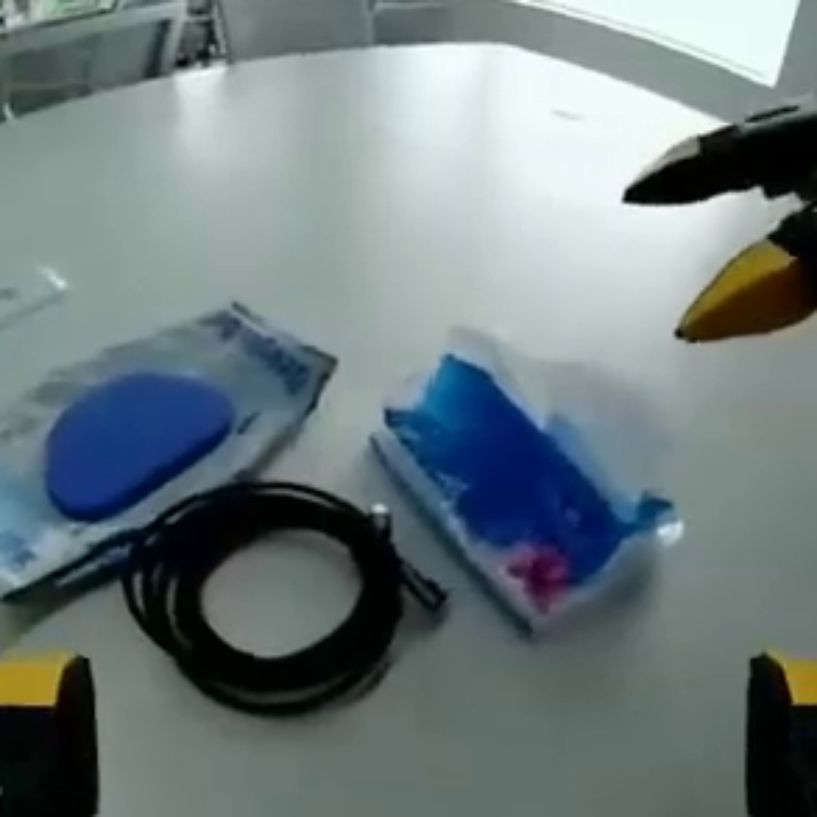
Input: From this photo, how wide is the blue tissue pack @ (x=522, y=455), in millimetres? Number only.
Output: 146
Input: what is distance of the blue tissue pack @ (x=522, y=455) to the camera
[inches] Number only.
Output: 11.1
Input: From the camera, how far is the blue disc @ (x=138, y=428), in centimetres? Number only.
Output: 27.4
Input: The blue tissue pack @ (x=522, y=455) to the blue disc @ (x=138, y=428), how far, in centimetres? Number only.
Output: 19.6
